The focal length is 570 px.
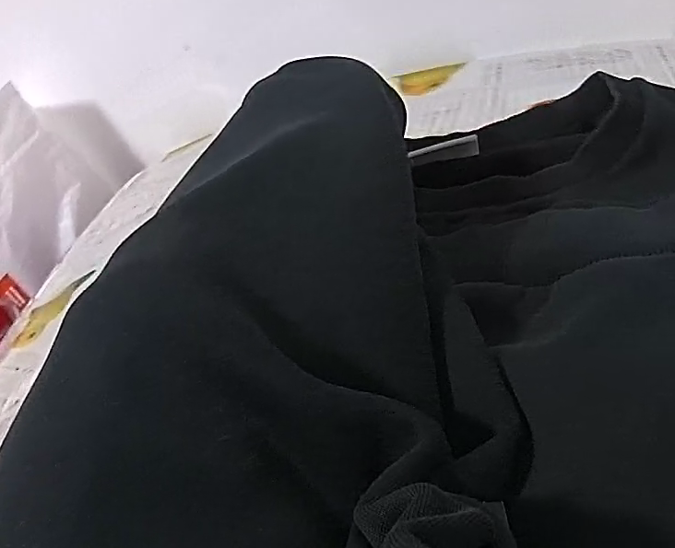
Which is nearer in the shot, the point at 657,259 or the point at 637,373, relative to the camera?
the point at 637,373

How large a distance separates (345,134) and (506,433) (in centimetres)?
11.8

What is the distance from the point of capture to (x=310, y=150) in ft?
0.649

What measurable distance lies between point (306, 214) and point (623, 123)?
0.161 m

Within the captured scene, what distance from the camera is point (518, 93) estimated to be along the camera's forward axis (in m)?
0.358

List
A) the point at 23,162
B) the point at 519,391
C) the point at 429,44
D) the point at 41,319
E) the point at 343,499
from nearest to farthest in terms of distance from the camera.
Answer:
1. the point at 343,499
2. the point at 519,391
3. the point at 41,319
4. the point at 429,44
5. the point at 23,162

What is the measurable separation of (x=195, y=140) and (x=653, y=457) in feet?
1.687

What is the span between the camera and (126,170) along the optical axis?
615 mm

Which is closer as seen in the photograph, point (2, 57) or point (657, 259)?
point (657, 259)

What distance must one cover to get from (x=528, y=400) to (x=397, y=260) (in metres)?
0.057

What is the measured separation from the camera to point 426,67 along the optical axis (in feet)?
1.489

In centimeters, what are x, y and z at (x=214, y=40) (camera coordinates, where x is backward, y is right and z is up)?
(-49.1, -11.9, 21.9)

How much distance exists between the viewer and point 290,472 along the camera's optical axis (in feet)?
0.450

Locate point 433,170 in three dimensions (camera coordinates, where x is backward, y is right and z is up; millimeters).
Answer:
(-274, 46, 51)

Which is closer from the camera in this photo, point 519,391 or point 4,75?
point 519,391

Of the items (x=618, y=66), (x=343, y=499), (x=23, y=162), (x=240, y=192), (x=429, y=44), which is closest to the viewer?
(x=343, y=499)

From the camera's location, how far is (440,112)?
1.231ft

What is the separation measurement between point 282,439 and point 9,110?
1.779ft

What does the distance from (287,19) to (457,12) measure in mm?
145

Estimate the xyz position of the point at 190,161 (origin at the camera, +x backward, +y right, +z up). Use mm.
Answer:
(-501, -135, 104)

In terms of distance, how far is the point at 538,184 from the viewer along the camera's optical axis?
0.798 feet

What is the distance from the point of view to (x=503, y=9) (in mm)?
401

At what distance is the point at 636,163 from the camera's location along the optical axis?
22.8 centimetres
